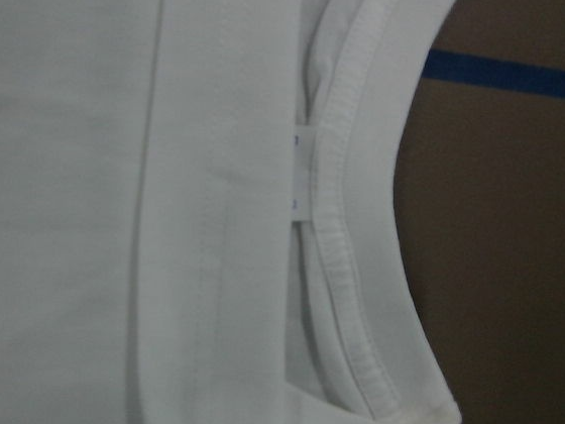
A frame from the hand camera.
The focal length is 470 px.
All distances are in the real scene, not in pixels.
What's the straight distance from pixel <397, 253> over to pixel <560, 131>? -> 7.5 cm
What's the straight distance from pixel <230, 274> over to pixel <263, 214>? -> 2.0 cm
What's the straight distance from pixel <221, 14> over to pixel <465, 314>? -> 12.6 cm
Looking at this photo, is pixel <465, 314> farther from the camera than pixel <263, 214>? Yes or no? -> yes
Where along the depth axis is pixel <560, 131>, counting from the camera? -> 16.6 cm
Determine whether pixel <397, 253> is positioned at a distance of less than 34 cm from the camera. Yes or no? -> yes
From this vantage point, how far off is pixel <128, 310>? -> 13.4 cm
distance camera pixel <221, 14> -> 13.5 cm
